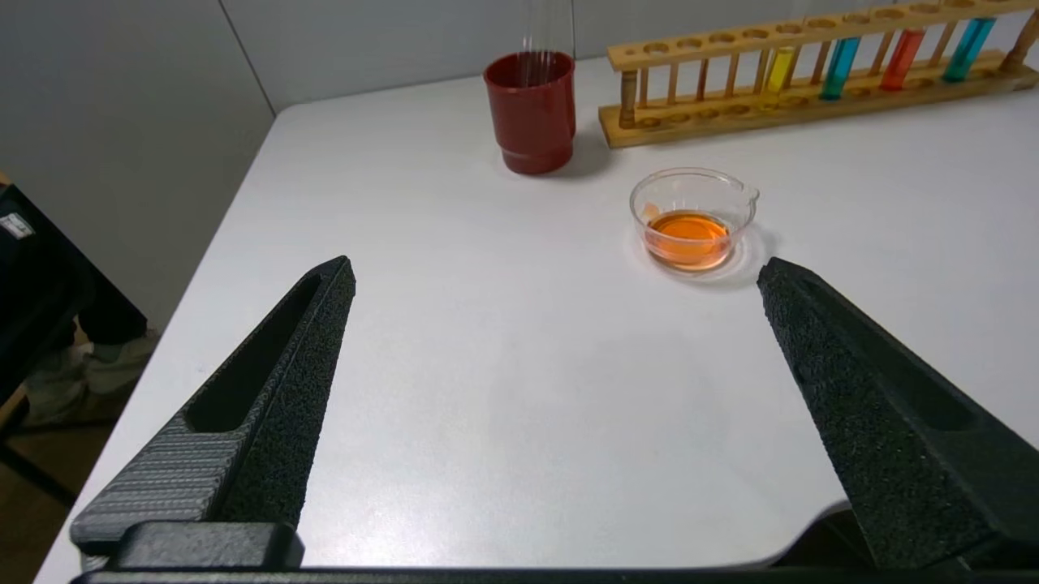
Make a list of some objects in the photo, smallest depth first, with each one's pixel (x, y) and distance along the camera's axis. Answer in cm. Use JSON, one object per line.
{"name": "clear glass dish", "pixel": [690, 220], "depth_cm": 42.1}
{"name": "test tube", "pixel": [910, 40], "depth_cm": 45.9}
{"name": "dark red cup", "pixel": [535, 126], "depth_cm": 46.2}
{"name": "test tube", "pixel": [977, 30], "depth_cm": 46.6}
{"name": "test tube", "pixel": [838, 70], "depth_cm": 48.1}
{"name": "test tube", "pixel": [782, 59], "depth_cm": 48.4}
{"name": "wooden test tube rack", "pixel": [709, 83], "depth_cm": 56.3}
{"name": "black chair", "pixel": [45, 281], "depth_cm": 96.5}
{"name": "shoe", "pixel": [54, 390], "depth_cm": 133.6}
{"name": "shoe", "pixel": [109, 369], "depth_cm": 133.8}

